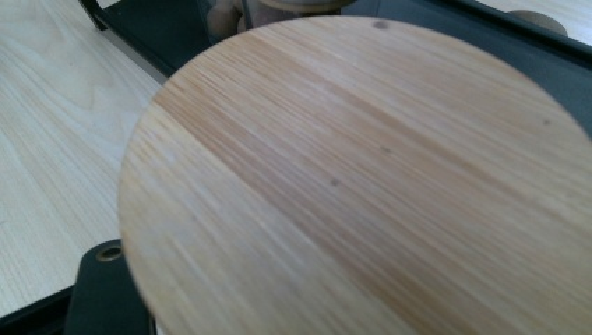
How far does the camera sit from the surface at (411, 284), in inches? 1.3 in
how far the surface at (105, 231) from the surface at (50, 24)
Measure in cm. 20.7 cm
